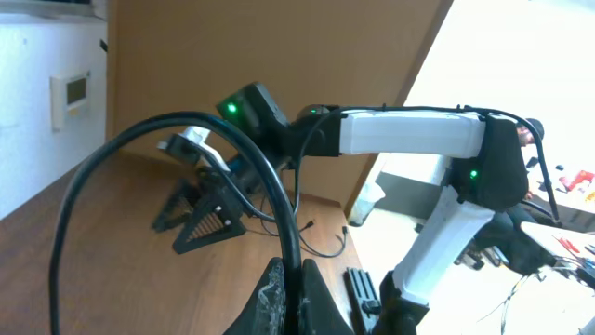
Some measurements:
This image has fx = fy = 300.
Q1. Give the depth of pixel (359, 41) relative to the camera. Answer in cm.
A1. 85.3

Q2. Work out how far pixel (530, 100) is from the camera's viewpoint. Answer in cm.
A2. 249.5

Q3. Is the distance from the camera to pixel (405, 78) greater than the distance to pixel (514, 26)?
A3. No.

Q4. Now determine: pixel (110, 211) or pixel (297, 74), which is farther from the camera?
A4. pixel (297, 74)

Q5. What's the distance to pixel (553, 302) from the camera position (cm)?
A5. 227.1

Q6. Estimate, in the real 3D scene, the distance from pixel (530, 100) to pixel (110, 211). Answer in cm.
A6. 305.3

